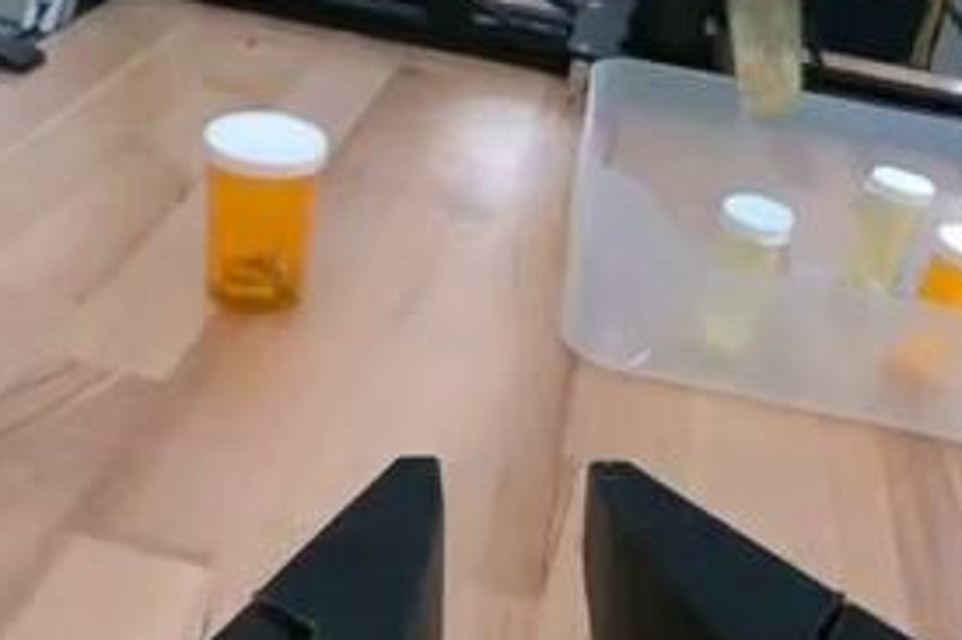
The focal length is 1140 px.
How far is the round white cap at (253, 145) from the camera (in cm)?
41.7
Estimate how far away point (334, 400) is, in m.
0.40
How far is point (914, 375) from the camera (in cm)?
41.6
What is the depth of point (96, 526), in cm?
32.7
